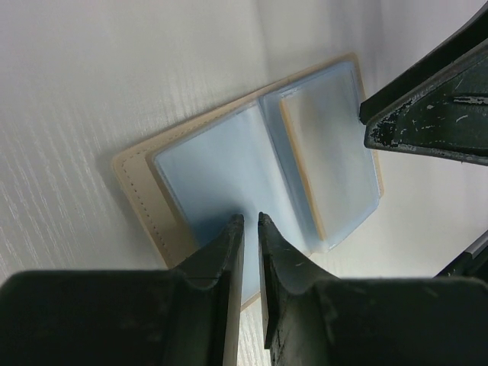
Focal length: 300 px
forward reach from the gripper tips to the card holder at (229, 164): 1.8 centimetres.
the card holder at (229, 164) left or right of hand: Left.
